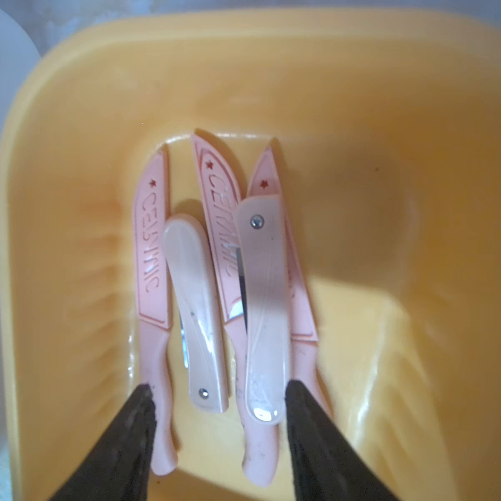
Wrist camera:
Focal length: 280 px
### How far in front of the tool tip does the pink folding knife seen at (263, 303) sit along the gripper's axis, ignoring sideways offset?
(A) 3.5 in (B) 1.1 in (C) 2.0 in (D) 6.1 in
C

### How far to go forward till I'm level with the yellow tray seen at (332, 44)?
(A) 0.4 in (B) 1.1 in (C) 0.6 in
B

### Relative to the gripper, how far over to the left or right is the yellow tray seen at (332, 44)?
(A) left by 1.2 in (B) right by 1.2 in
B

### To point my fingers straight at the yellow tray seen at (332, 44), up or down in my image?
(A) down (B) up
B

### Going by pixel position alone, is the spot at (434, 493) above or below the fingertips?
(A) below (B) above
A

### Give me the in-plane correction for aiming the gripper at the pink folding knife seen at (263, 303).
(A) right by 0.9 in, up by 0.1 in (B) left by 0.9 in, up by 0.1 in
A

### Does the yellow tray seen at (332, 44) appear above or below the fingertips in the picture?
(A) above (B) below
A

